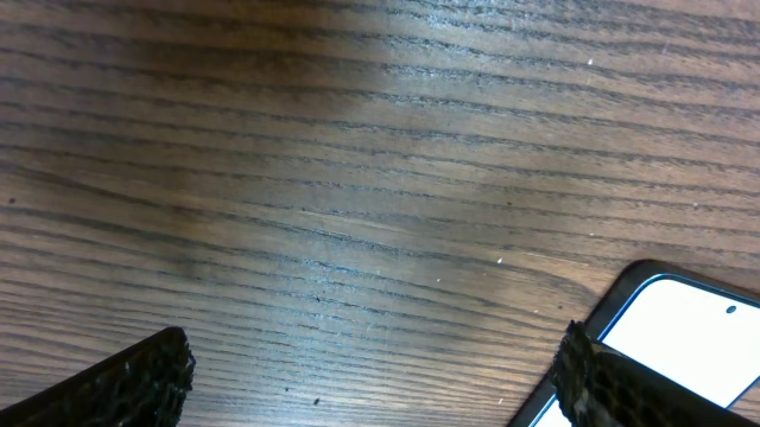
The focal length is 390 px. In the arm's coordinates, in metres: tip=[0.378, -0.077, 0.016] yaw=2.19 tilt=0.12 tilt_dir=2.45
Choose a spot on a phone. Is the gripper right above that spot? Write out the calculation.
Phone: pixel (682, 325)
Where the gripper would land: (368, 294)
Error right in the image ≈ 0.103 m
Error up in the image ≈ -0.014 m
Image right, in the arm's axes = (cos(yaw), sin(yaw)) = (cos(2.19), sin(2.19)) = (-0.580, 0.814)
Image up, in the arm's axes = (-sin(yaw), cos(yaw)) = (-0.814, -0.580)
Move = error right · image right + error up · image up = 0.103 · (-0.580, 0.814) + (-0.014) · (-0.814, -0.580) = (-0.048, 0.092) m
Goal = tip + move = (0.378, -0.077) + (-0.048, 0.092) = (0.330, 0.015) m
Length of the move = √((-0.048)² + 0.092²) = 0.104 m
Lined up (within 0.02 m)? 0.104 ≥ 0.02, so no
